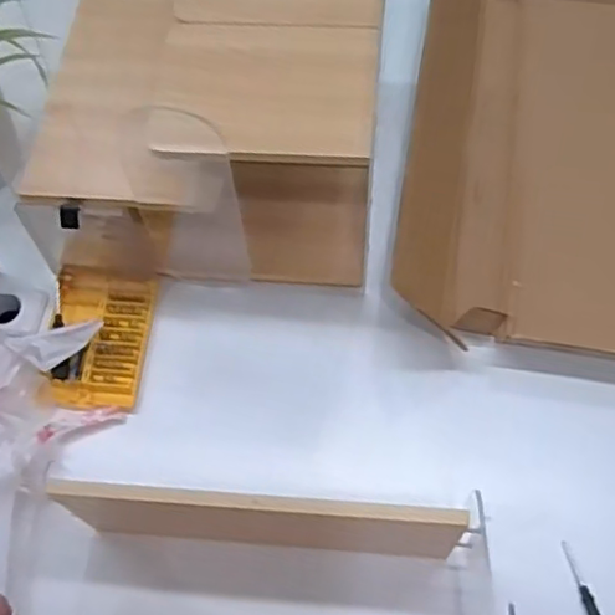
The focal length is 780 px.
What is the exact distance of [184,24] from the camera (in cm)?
74.3

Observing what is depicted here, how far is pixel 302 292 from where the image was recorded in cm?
87.9

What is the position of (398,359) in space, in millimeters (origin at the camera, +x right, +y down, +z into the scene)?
(97, 56, 833)

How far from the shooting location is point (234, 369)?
33.21 inches

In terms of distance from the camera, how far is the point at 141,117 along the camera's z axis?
0.697m

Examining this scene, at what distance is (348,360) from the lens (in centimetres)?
83.7

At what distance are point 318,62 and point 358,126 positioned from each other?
0.093m

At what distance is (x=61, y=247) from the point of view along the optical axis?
879mm

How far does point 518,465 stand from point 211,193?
400 mm

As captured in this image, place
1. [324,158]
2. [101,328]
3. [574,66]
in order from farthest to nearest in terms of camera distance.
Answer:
1. [574,66]
2. [101,328]
3. [324,158]

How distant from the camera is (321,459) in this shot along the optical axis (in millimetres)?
798

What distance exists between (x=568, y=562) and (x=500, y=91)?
565 millimetres

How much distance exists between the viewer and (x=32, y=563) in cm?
75.0

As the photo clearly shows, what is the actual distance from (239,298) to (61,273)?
206 mm

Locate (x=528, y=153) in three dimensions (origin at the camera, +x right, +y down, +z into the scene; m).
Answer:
(0.266, -0.186, 0.935)

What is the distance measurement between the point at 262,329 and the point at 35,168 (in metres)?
0.290

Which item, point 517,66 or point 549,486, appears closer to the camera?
point 549,486

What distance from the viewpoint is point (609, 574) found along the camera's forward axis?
72.4 centimetres

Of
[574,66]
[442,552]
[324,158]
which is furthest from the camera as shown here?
[574,66]

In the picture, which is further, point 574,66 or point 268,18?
point 574,66

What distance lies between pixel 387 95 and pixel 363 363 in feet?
1.163

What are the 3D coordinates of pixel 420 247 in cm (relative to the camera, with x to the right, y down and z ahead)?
(12.5, -6.6, 85.9)
